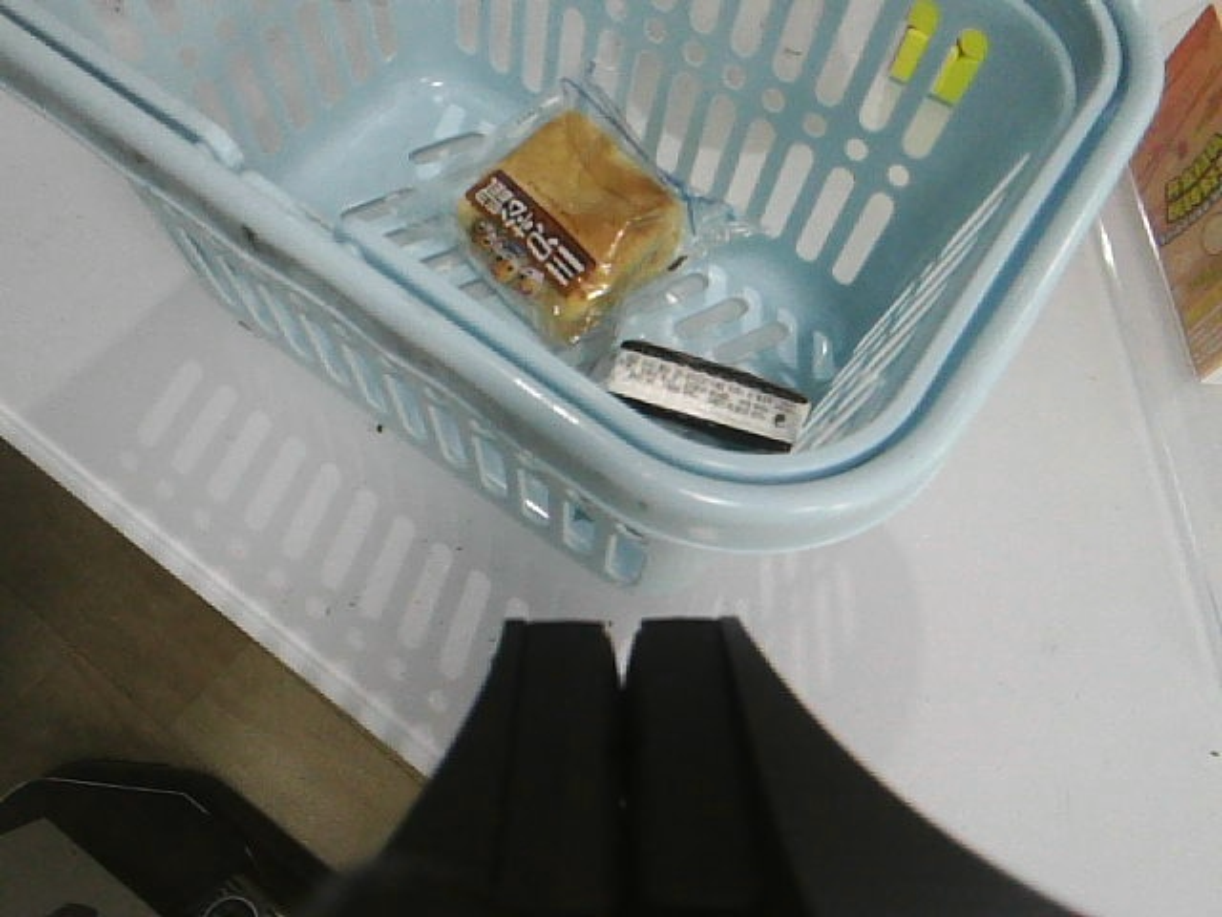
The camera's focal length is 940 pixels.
Q1. width of the bread at (569, 224)?
A: 33.4 centimeters
B: 12.5 centimeters
C: 7.6 centimeters
D: 20.4 centimeters
A1. C: 7.6 centimeters

Q2. Tell me the distance from the camera to the bread at (569, 224).
A: 81.4 centimeters
B: 37.1 centimeters
A2. B: 37.1 centimeters

